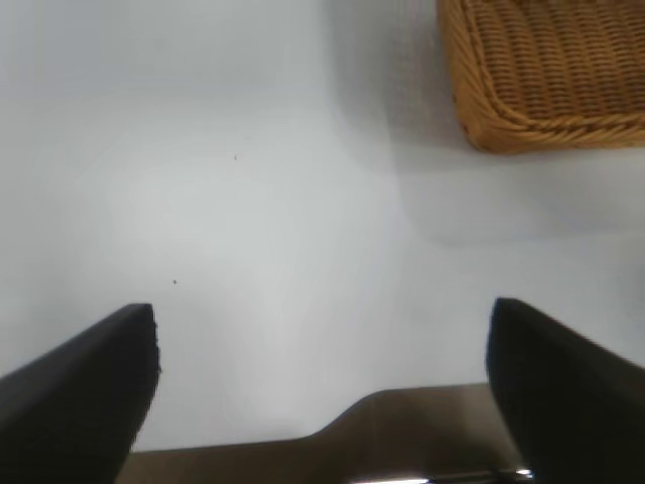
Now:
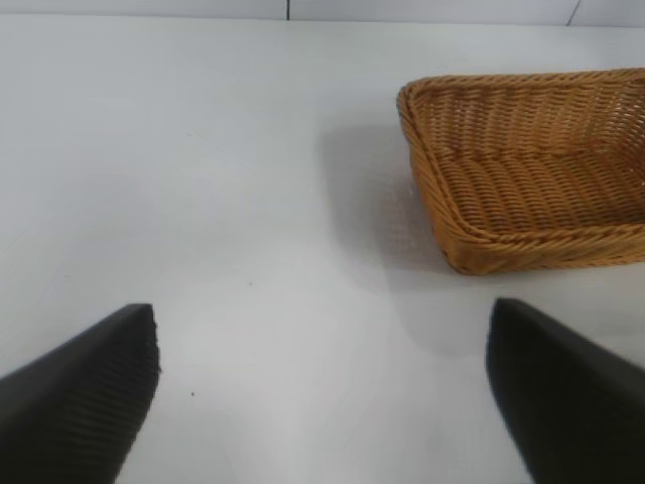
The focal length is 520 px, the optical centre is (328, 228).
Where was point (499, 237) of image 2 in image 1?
[538, 123]
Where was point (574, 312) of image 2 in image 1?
[601, 199]
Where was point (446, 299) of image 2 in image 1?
[460, 181]
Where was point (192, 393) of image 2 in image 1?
[175, 281]
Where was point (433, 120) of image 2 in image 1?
out of view
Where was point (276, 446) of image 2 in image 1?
[266, 338]
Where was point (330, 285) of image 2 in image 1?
[328, 161]
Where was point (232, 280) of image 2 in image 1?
[215, 151]
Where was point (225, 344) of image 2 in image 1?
[209, 227]
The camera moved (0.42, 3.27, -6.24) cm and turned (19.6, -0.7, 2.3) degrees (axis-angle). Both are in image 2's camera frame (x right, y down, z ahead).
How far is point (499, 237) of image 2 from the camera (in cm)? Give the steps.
Same point in image 1: (538, 123)
Lens distortion: small
Corrected for the turn = (538, 123) rotated by (-19.6, 0.7, -2.3) degrees = (542, 294)
Disparity in y = 294 - 237 = 57 px
Pixels from centre = 294 - 228 = 66 px
Depth = (focal length * move down - pixels from centre * move ahead) / disparity = (520 * 3.27 - 66 * (-6.24)) / 57 = (1700.4 - (-411.84)) / 57 = 2112.24 / 57 = 37.1 cm
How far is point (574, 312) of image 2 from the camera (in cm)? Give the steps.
Same point in image 1: (601, 199)
Lens distortion: small
Corrected for the turn = (601, 199) rotated by (-19.6, 0.7, -2.3) degrees = (622, 370)
Disparity in y = 370 - 312 = 58 px
Pixels from centre = 370 - 228 = 142 px
Depth = (focal length * move down - pixels from centre * move ahead) / disparity = (520 * 3.27 - 142 * (-6.24)) / 58 = (1700.4 - (-886.08)) / 58 = 2586.48 / 58 = 44.6 cm
